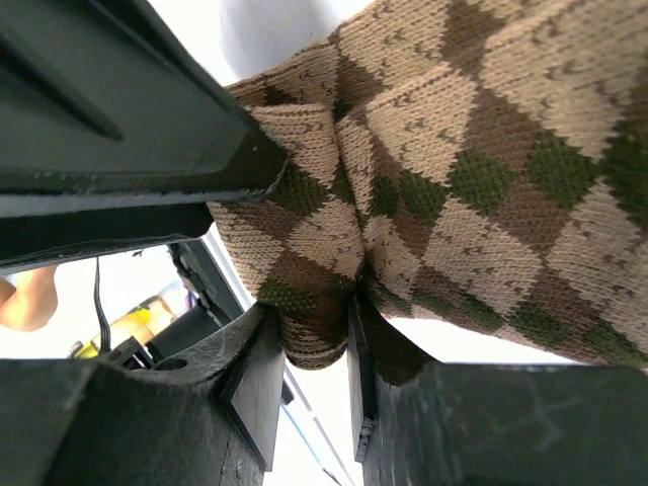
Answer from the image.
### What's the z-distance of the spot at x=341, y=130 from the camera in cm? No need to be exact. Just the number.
10

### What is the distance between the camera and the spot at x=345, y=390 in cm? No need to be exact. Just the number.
26

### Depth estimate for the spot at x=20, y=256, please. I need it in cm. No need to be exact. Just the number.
9

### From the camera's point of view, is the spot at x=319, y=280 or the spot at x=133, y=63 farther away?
spot at x=319, y=280

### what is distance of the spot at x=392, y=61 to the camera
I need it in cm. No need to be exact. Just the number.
8

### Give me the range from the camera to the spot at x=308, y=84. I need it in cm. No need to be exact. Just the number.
10

